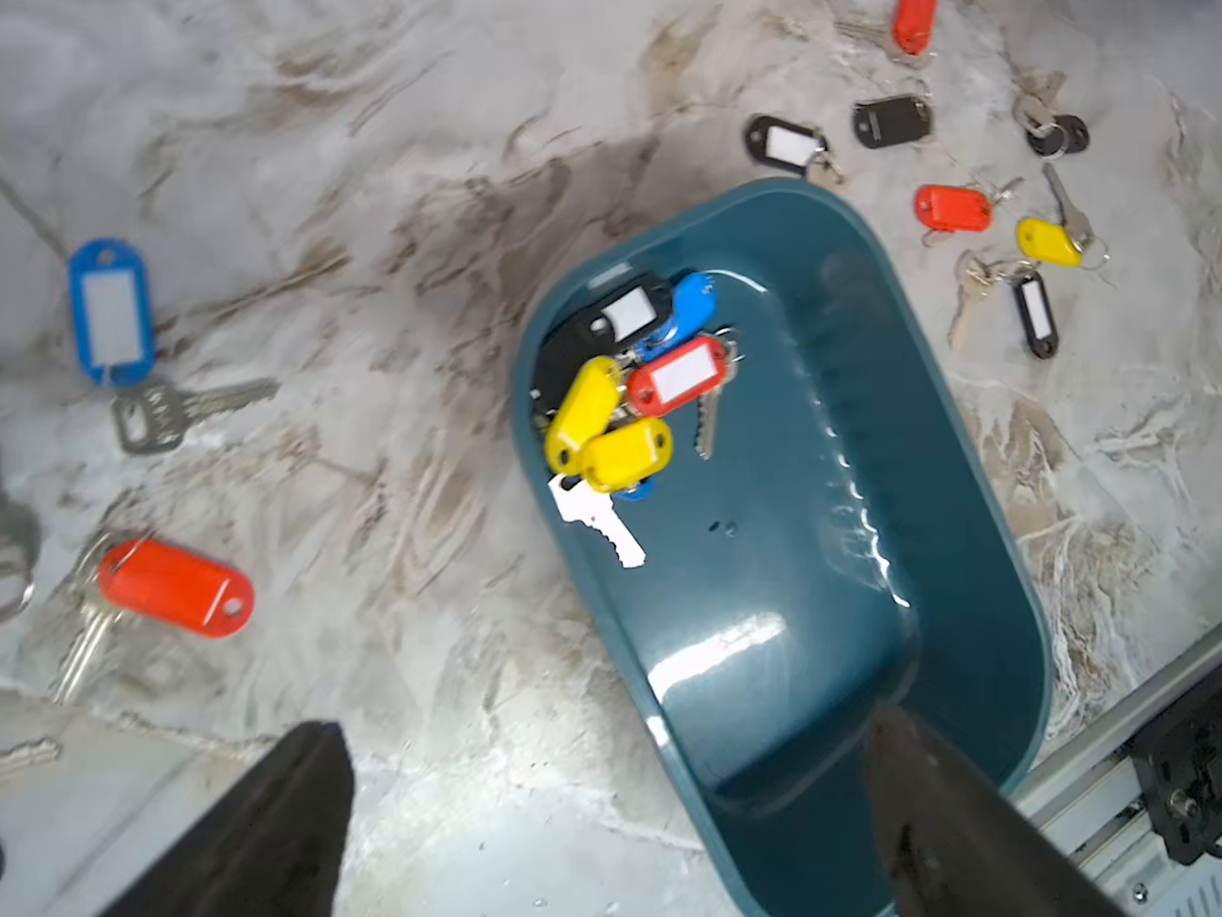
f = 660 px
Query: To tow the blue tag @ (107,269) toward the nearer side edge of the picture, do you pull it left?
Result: Yes.
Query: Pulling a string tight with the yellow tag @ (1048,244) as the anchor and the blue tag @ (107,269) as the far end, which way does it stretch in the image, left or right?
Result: Left.
